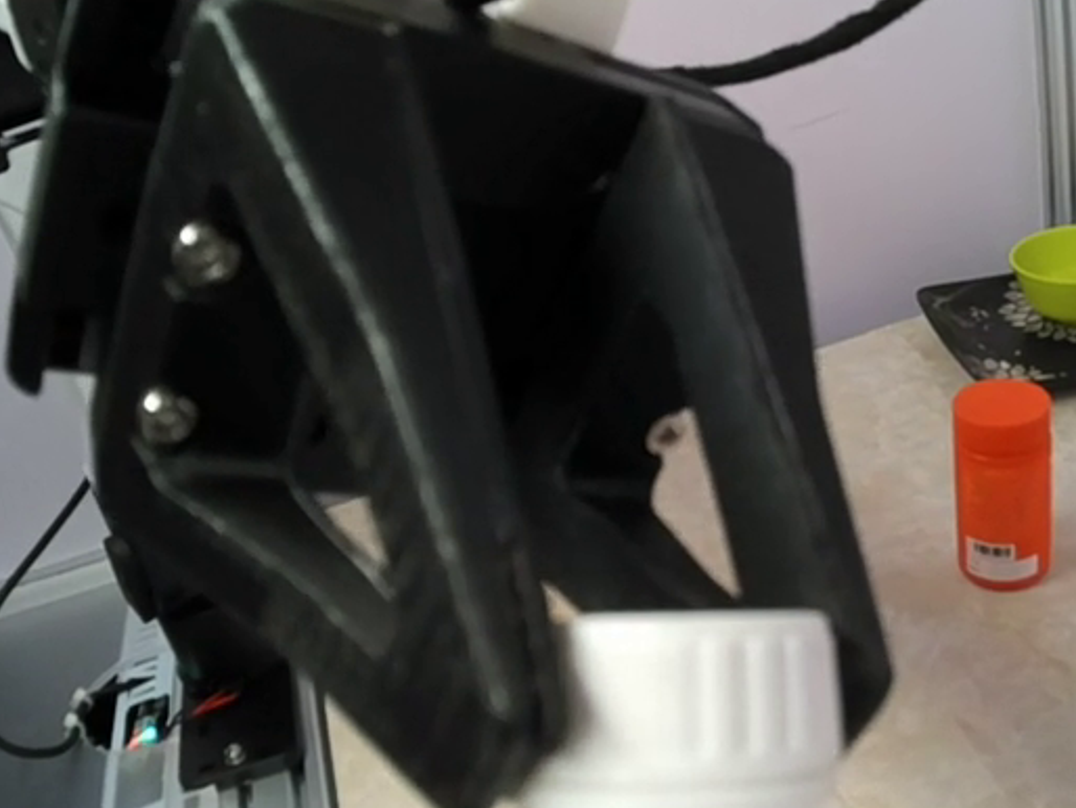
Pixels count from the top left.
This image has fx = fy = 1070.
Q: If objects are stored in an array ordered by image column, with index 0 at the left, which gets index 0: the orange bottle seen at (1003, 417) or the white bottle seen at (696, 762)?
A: The white bottle.
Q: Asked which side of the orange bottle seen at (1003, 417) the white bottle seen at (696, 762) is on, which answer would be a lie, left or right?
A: Right.
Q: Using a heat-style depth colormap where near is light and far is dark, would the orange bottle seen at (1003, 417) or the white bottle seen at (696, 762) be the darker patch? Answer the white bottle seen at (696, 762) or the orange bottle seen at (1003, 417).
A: The orange bottle.
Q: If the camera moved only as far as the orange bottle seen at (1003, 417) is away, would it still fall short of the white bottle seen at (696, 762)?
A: No.
